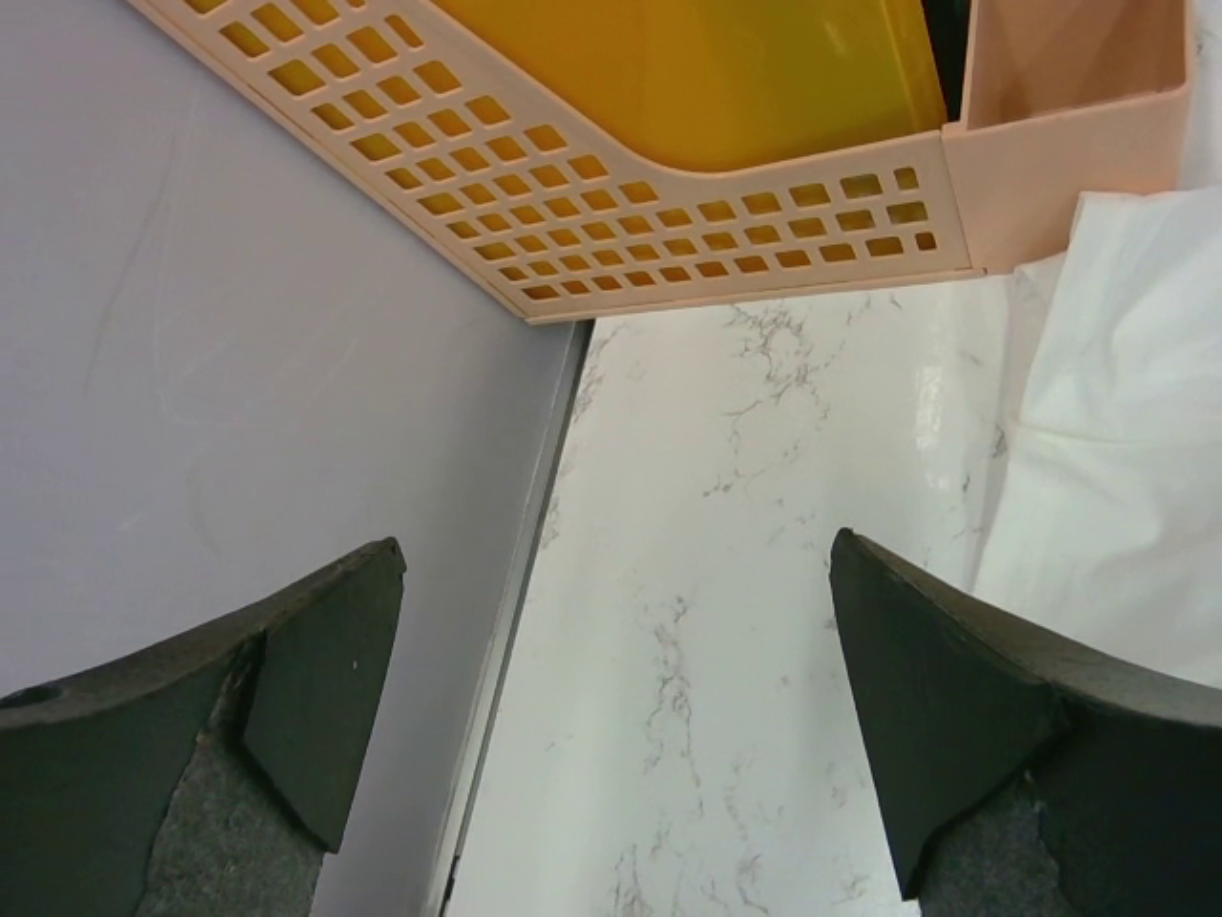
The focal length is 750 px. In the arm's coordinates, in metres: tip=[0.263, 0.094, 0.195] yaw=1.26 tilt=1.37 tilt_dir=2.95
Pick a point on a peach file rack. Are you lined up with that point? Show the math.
Peach file rack: at (566, 224)
Spot straight below the gripper: (857, 686)
Gap right in the picture ~ -0.085 m
Gap up in the picture ~ 0.208 m
Picture right, in the arm's axes = (cos(yaw), sin(yaw)) = (cos(1.26), sin(1.26)) = (0.306, 0.952)
Picture up, in the arm's axes = (-sin(yaw), cos(yaw)) = (-0.952, 0.306)
Move = gap right * picture right + gap up * picture up = -0.085 * (0.306, 0.952) + 0.208 * (-0.952, 0.306) = (-0.224, -0.017) m
New position = tip + move = (0.263, 0.094) + (-0.224, -0.017) = (0.039, 0.077) m
Length of the move = sqrt((-0.224)**2 + (-0.017)**2) = 0.225 m
Lined up (within 0.02 m)? 0.225 >= 0.02, so no
